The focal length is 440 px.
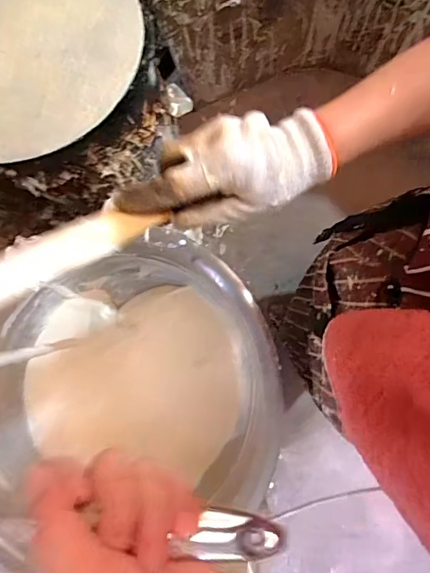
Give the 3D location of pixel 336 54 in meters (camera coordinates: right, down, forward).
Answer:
(0.416, -0.792, 1.363)

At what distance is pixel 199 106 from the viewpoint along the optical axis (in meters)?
1.42

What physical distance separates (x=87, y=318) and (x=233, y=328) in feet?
0.87

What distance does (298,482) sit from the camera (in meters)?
1.41

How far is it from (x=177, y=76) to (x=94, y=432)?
0.95m

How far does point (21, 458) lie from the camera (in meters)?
0.79

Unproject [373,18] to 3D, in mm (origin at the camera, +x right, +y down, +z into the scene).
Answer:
(442, -745, 1092)

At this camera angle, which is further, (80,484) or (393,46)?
(393,46)

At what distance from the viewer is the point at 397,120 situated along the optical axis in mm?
331

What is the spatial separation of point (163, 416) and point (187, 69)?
0.88 meters

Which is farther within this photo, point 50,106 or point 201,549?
point 50,106

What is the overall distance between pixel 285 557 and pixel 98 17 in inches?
57.80

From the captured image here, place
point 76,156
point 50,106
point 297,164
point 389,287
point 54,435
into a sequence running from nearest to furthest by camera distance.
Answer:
1. point 297,164
2. point 389,287
3. point 50,106
4. point 76,156
5. point 54,435

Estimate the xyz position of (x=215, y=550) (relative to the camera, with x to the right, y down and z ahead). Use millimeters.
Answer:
(1, 129, 255)

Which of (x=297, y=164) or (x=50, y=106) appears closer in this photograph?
(x=297, y=164)

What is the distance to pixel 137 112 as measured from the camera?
712mm

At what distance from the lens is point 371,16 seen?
1.08 meters

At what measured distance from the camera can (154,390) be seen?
821 mm

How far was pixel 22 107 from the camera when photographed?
618 mm

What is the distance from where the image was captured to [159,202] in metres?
0.32

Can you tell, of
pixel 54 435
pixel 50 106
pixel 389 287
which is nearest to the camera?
pixel 389 287

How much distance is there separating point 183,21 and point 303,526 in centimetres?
140.0

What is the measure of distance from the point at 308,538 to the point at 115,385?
3.037 ft
